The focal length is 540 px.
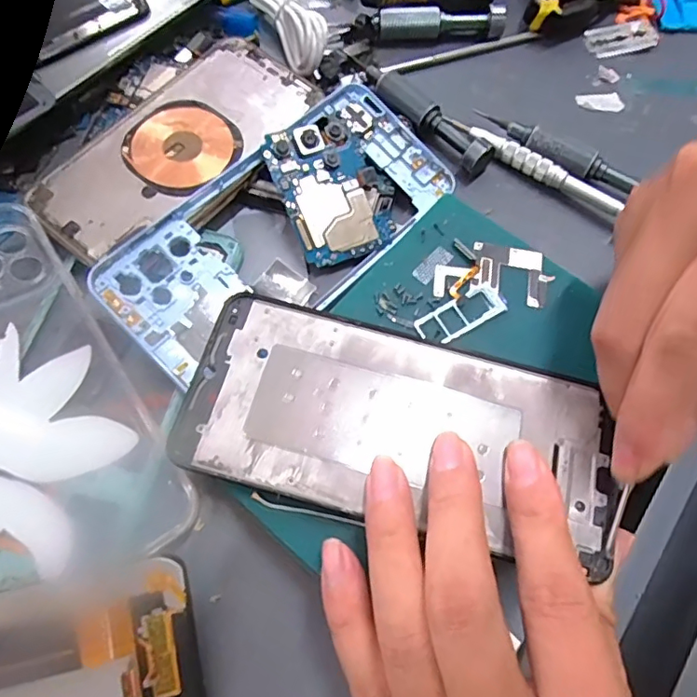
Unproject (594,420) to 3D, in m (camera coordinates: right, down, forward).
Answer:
(0.095, 0.028, 0.208)

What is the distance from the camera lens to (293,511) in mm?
193

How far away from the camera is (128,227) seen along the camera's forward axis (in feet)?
0.784

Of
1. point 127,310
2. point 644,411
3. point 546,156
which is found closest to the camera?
point 644,411

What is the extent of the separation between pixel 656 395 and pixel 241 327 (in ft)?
0.489

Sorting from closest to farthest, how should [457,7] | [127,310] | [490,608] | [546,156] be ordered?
[490,608], [127,310], [546,156], [457,7]

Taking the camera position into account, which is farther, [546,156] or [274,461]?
[546,156]

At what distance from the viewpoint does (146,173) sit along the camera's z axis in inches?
9.83

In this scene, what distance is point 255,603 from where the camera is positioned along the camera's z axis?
0.196 metres

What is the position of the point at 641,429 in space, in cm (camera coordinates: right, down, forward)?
(9.6, 2.6, 17.5)

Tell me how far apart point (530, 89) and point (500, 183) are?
7.0cm

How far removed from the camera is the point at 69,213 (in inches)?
9.42

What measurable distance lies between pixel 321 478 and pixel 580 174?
203mm

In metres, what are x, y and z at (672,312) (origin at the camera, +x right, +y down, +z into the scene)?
(0.098, -0.011, 0.163)

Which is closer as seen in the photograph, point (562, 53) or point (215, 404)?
point (215, 404)

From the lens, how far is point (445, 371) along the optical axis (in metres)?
0.212

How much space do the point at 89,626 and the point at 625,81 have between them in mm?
373

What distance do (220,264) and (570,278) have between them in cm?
15.5

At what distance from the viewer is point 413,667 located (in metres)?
0.153

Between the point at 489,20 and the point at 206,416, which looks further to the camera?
the point at 489,20

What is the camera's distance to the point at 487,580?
6.08 inches

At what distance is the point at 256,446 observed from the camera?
0.649 ft

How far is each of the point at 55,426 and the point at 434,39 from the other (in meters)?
0.286
